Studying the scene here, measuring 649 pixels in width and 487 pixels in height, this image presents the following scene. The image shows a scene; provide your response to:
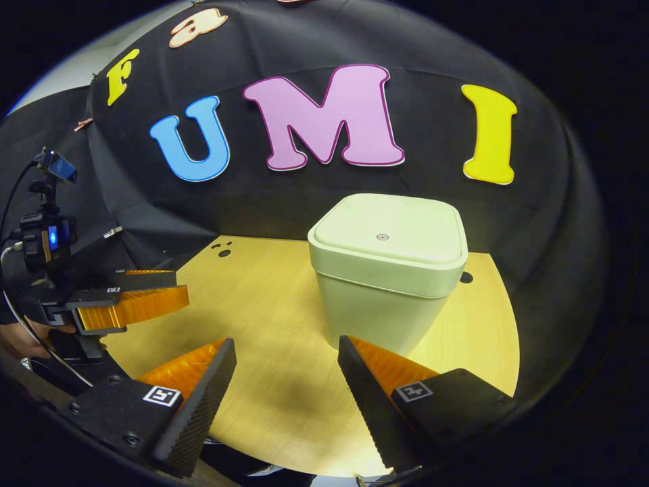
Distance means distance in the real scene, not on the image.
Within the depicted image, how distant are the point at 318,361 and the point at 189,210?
0.798m

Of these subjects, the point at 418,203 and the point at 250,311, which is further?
the point at 250,311

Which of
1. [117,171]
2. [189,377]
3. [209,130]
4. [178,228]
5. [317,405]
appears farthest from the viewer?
[178,228]

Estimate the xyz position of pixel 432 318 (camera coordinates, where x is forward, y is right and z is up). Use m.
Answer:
(0.258, 0.152, -0.111)

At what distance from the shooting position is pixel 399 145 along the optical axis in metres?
0.425

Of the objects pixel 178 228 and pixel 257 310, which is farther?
pixel 178 228

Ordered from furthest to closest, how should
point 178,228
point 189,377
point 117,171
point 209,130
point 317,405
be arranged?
point 178,228 > point 117,171 > point 209,130 > point 317,405 > point 189,377

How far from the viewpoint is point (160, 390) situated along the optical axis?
0.164 feet

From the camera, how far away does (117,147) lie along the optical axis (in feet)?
1.690

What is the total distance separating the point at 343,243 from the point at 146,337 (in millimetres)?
588

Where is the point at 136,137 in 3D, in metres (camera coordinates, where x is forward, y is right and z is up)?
(0.489, -0.664, 0.471)

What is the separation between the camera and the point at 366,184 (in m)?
0.528

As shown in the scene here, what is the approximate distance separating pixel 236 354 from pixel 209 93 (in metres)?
0.746

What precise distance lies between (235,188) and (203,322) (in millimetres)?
472

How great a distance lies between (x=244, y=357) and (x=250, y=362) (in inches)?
0.85

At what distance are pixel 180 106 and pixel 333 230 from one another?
63.1cm

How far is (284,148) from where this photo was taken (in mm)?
501

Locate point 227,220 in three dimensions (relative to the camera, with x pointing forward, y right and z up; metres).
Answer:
(0.784, -0.372, 0.103)

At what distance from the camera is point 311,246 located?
270 mm

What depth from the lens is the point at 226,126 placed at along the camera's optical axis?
0.477 meters

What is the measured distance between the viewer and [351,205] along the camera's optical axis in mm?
337

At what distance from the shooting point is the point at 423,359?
1.059 ft
